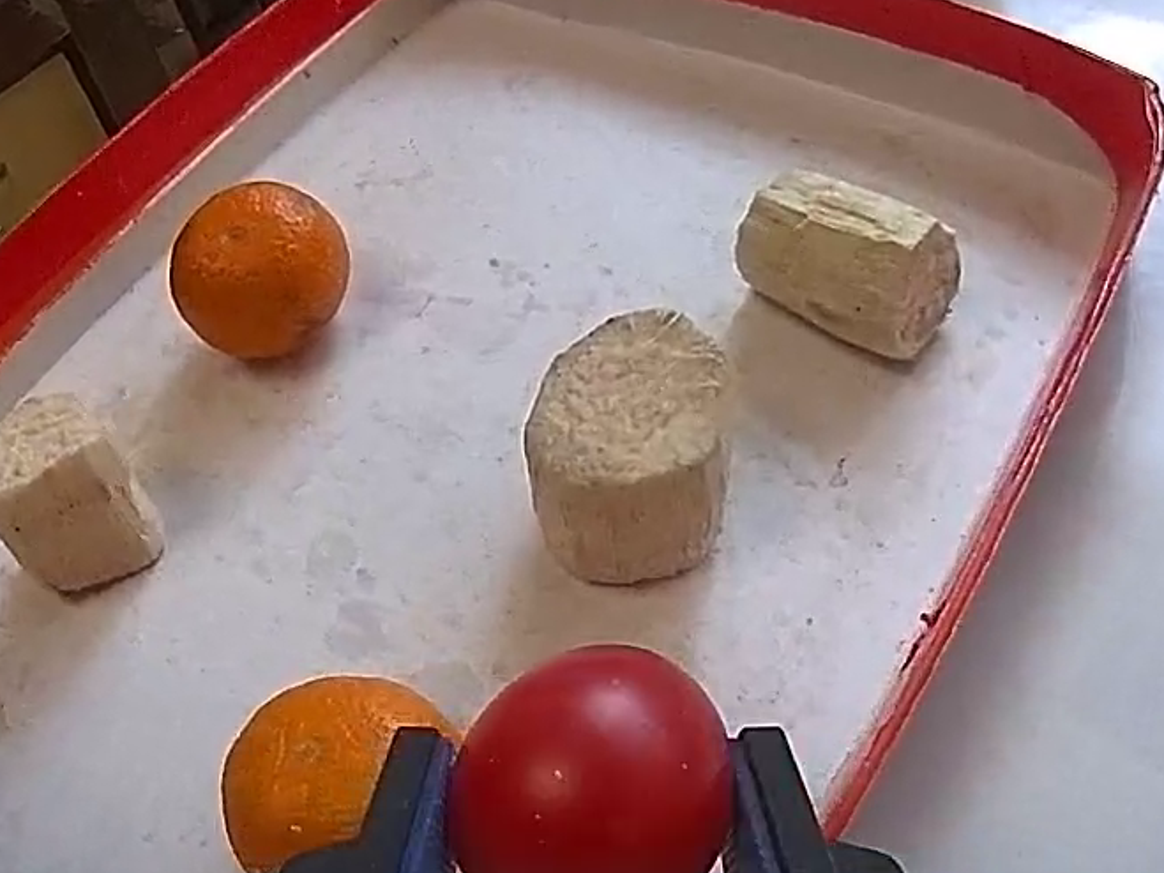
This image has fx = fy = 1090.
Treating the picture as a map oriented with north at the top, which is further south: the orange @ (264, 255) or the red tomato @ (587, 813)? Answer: the red tomato
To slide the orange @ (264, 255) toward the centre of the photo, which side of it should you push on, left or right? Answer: left
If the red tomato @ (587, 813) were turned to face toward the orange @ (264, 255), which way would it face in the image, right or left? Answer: left
